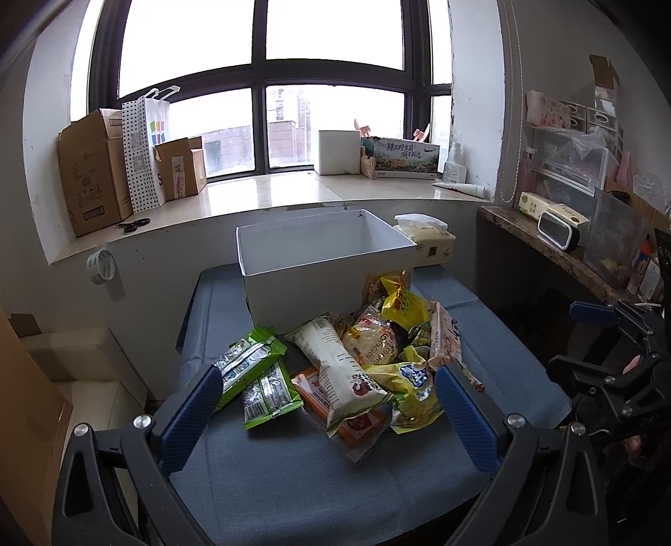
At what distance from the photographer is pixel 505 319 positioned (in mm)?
1122

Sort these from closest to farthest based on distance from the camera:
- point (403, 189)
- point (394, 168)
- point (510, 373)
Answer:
1. point (510, 373)
2. point (403, 189)
3. point (394, 168)

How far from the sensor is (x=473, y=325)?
42.4 centimetres

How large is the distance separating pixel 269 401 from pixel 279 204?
1.487 ft

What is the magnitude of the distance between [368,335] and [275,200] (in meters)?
0.448

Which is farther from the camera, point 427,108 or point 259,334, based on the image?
point 427,108

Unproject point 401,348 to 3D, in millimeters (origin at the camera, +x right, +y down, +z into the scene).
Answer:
(101, 81, 353)

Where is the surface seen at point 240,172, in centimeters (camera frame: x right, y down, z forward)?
(-39.4, -51.8, 99.2)

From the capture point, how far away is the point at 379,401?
24.3 centimetres

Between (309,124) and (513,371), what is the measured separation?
1.145m

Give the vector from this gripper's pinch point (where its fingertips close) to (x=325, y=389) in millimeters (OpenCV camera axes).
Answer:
(-5, 71, 134)

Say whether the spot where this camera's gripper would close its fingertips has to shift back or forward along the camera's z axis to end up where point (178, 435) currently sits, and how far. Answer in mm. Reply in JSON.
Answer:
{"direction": "back", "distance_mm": 65}

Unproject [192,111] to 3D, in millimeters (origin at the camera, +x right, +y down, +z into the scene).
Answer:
(-582, -757, 771)

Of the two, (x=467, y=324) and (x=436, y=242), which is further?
(x=436, y=242)

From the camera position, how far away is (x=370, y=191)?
0.703 m

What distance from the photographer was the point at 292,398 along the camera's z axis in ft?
0.957

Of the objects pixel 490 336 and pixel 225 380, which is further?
pixel 490 336

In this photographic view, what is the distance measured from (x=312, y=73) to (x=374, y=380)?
3.745 feet

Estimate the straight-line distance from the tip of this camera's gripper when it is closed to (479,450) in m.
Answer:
0.086

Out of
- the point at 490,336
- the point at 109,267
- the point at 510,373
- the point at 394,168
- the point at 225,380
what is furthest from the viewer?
the point at 394,168

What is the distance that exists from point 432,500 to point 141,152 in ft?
3.435

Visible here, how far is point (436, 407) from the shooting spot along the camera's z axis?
26.8 cm

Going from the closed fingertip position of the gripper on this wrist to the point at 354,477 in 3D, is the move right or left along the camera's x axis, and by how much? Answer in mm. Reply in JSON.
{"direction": "right", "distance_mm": 26}

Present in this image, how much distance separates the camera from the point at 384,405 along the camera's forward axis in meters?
0.297

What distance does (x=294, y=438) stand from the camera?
269mm

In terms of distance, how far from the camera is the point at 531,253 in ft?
3.068

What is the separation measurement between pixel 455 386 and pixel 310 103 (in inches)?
47.04
